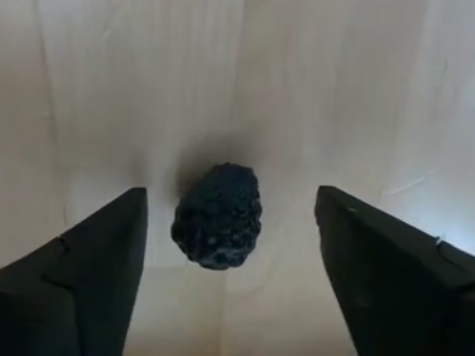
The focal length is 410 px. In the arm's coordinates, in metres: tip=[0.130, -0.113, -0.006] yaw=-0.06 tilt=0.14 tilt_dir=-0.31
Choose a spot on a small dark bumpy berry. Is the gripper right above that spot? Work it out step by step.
Small dark bumpy berry: at (217, 217)
Spot straight below the gripper: (221, 204)
Gap right in the picture ≈ -0.004 m
Gap up in the picture ≈ 0.003 m
Picture right, in the arm's axes = (cos(yaw), sin(yaw)) = (cos(-0.06), sin(-0.06)) = (0.998, -0.060)
Picture up, in the arm's axes = (-sin(yaw), cos(yaw)) = (0.060, 0.998)
Move = gap right × picture right + gap up × picture up = -0.004 × (0.998, -0.060) + 0.003 × (0.060, 0.998) = (-0.004, 0.003) m
Target = tip + move = (0.130, -0.113) + (-0.004, 0.003) = (0.126, -0.110) m
Length of the move = √((-0.004)² + 0.003²) = 0.005 m
Lined up (within 0.02 m)? 0.005 < 0.02, so yes
